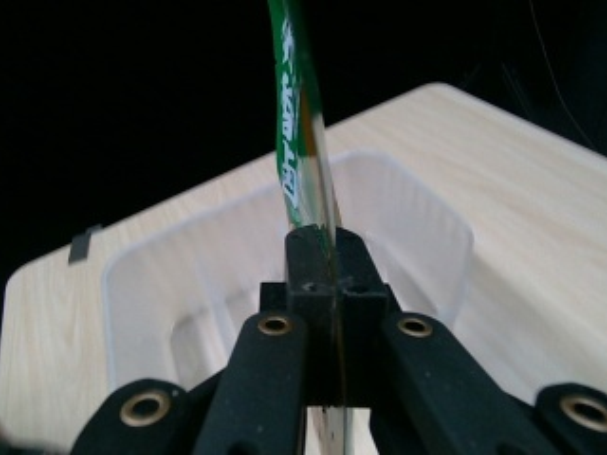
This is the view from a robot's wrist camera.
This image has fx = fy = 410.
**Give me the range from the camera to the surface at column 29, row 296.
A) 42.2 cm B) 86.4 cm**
A

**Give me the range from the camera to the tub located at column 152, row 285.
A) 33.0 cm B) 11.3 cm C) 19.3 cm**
A

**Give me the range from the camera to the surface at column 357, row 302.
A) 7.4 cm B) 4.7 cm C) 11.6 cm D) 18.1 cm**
A

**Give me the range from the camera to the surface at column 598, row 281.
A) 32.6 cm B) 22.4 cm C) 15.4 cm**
A

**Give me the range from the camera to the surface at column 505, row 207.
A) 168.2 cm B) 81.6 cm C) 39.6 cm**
C

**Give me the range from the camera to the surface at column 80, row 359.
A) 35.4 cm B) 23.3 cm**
A

